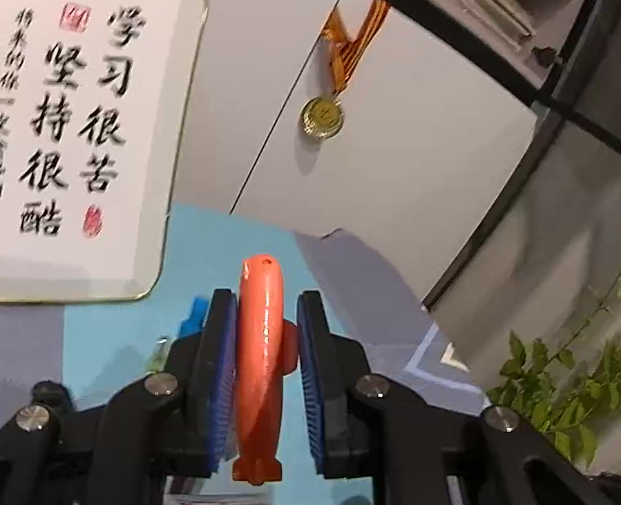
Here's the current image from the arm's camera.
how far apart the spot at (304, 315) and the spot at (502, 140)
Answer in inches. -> 31.7
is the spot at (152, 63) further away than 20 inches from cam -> No
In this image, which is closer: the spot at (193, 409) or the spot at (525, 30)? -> spot at (193, 409)
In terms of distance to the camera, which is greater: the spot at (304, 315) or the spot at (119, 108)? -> spot at (119, 108)
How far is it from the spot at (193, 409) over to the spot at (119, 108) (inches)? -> 9.0
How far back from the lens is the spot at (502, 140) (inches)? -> 30.5
